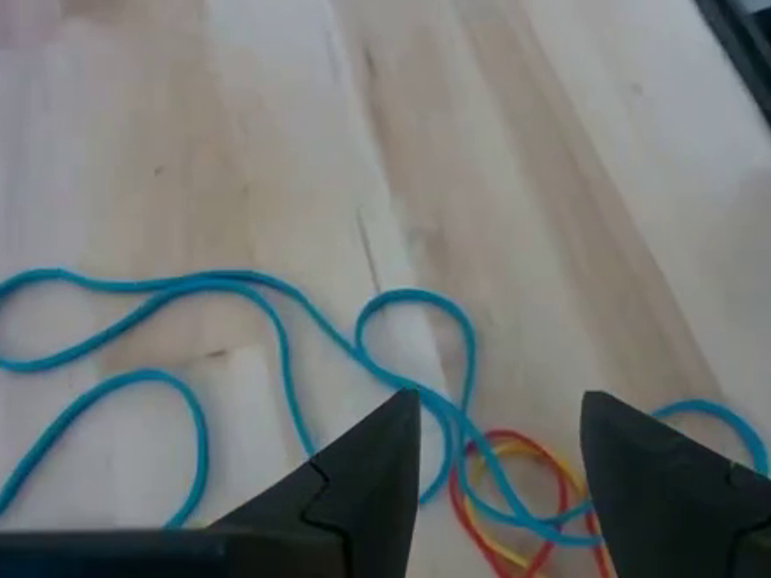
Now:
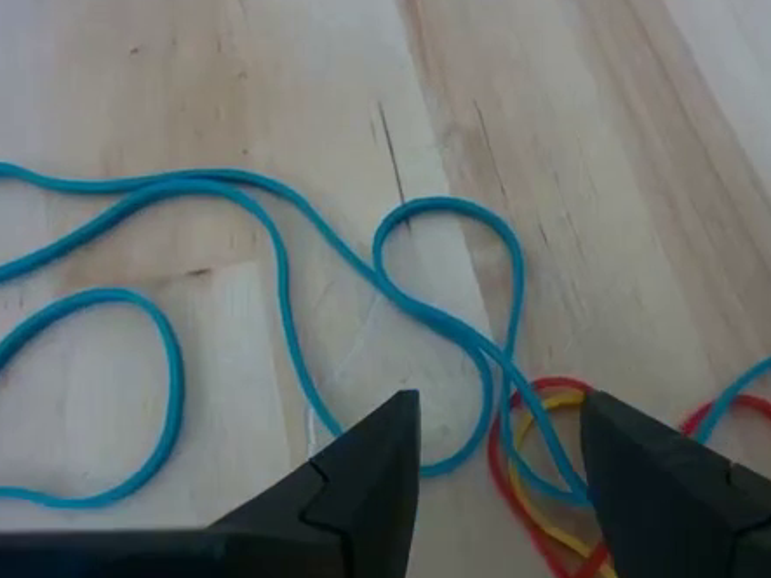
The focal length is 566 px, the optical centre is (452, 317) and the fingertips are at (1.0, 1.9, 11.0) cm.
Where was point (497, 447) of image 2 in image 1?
[456, 485]
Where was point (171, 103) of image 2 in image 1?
[189, 214]
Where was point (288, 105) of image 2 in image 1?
[284, 214]
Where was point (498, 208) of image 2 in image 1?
[454, 296]
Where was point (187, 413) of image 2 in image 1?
[211, 471]
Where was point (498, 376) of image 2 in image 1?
[456, 432]
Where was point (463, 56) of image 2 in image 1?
[424, 172]
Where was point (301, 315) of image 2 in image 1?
[300, 386]
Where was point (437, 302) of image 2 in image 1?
[407, 373]
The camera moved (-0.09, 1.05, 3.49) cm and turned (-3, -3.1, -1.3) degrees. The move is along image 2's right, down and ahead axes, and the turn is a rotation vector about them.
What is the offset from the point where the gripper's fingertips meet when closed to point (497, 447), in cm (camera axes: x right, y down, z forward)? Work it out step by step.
Same point in image 1: (456, 485)
Lens distortion: small
Without the rotation = (456, 485) rotated by (3, 3.1, 1.3) degrees = (483, 454)
Shift in x = 483 - 497 = -14 px
Pixels from centre = 483 - 452 = 31 px
Depth = (focal length · move right - pixels from centre · move ahead) / shift = (566 · (-0.09) - 31 · 3.49) / (-14) = (-50.94 - 108.19) / (-14) = -159.13 / (-14) = 11.4 cm
Right of the camera = (x - centre x) · depth / focal length = (497 - 452) · 11.4 / 566 = 0.9 cm
Down from the camera = (y - centre y) · depth / focal length = (447 - 317) · 11.4 / 566 = 2.6 cm
From the fingertips = (right, down, depth) - fingertips = (0.9, 2.6, 11.4) - (1.0, 1.9, 11.0) = (-0.1, 0.7, 0.4) cm
If I closed now, would that point be between the fingertips? yes
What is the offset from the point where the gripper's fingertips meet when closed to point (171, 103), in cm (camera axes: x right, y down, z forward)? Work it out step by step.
Same point in image 1: (189, 214)
Lens distortion: small
Without the rotation = (189, 214) rotated by (3, 3.1, 1.3) degrees = (225, 180)
Shift in y = 180 - 103 = 77 px
Pixels from centre = 180 - 317 = -137 px
Depth = (focal length · move down - pixels from centre · move ahead) / shift = (566 · 1.05 - (-137) · 3.49) / 77 = (594.3 - (-478.13)) / 77 = 1072.43 / 77 = 13.9 cm
Right of the camera = (x - centre x) · depth / focal length = (171 - 452) · 13.9 / 566 = -6.9 cm
Down from the camera = (y - centre y) · depth / focal length = (103 - 317) · 13.9 / 566 = -5.3 cm
From the fingertips = (right, down, depth) - fingertips = (-6.9, -5.3, 13.9) - (1.0, 1.9, 11.0) = (-7.9, -7.2, 2.9) cm
If I closed now, would that point be between the fingertips? no
